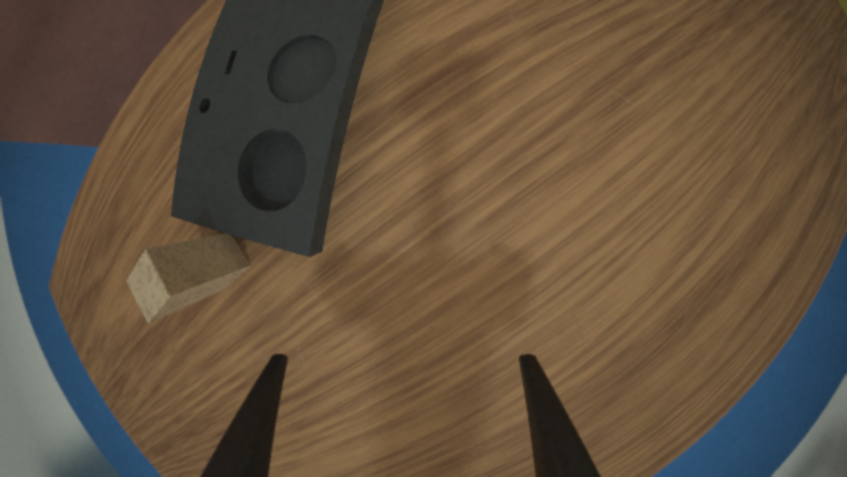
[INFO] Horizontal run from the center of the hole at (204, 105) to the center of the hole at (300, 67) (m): 0.08
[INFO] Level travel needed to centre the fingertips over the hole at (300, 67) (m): 0.17
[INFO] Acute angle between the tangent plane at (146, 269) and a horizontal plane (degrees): 1
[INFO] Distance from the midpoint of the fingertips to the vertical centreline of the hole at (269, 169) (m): 0.12
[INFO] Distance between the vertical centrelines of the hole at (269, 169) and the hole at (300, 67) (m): 0.07
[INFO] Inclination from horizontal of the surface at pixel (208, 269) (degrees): 90
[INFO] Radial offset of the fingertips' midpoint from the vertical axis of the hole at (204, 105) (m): 0.21
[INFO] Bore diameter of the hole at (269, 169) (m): 0.05
